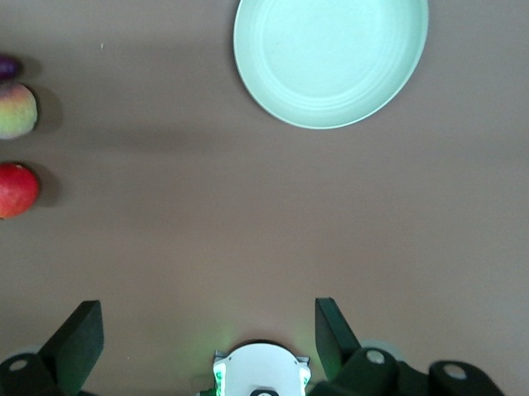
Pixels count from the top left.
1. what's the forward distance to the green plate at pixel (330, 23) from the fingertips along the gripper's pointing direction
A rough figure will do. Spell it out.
Twenty-nine centimetres
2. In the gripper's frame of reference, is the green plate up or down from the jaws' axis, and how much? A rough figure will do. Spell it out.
Up by twenty-one centimetres
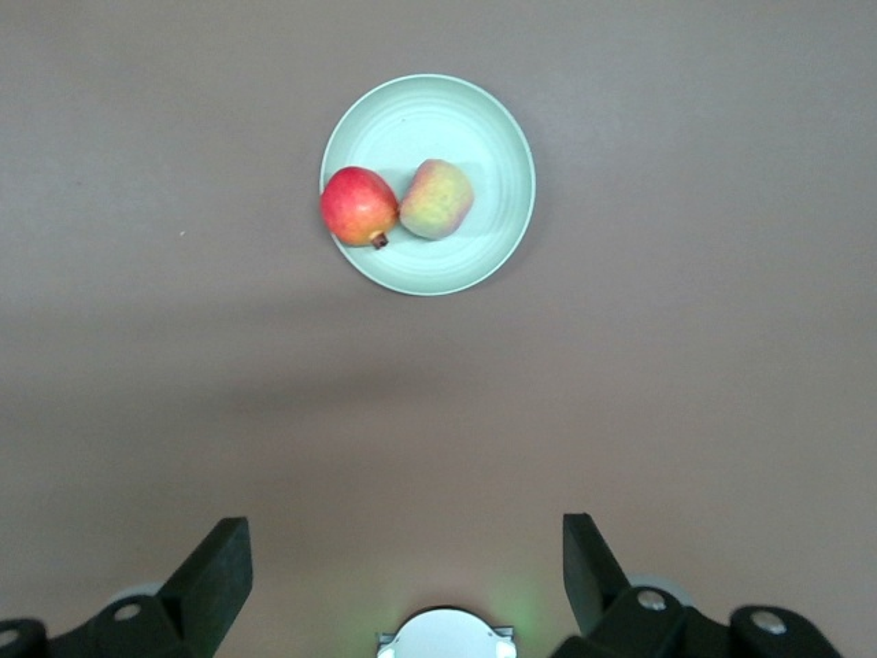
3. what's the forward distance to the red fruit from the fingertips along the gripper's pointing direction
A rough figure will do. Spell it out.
Thirty-six centimetres
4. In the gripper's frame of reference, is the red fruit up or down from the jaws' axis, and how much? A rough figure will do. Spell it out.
Up by fourteen centimetres
